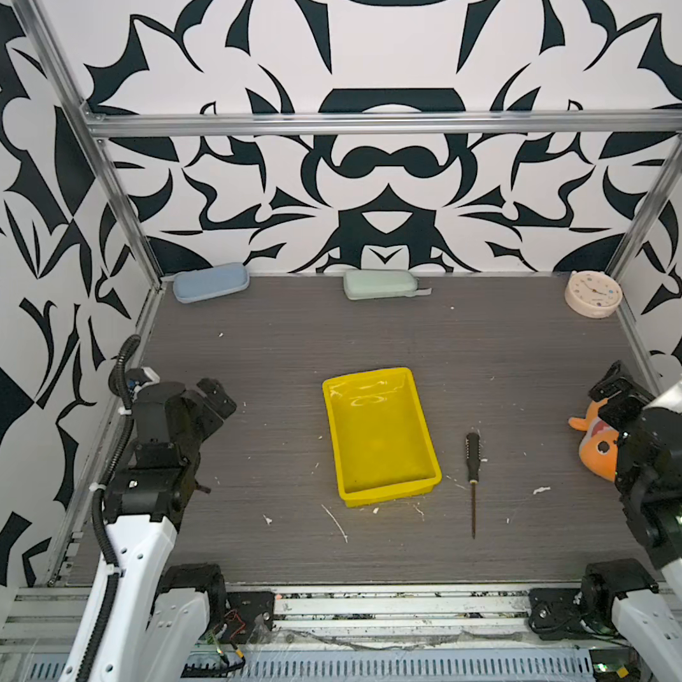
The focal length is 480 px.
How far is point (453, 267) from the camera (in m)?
1.274
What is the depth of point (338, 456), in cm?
84.9
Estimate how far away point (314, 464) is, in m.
0.917
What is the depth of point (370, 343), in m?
1.102
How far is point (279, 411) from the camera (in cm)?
101.4
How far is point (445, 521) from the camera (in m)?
0.854
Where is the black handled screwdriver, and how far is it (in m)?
(472, 445), 0.923 m
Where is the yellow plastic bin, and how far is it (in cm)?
(382, 448), 93.0 cm
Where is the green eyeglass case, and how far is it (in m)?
(358, 285), 1.171 m
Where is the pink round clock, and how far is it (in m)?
(592, 293), 1.165 m
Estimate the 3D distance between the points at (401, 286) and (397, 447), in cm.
41.5
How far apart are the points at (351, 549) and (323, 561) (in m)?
0.051
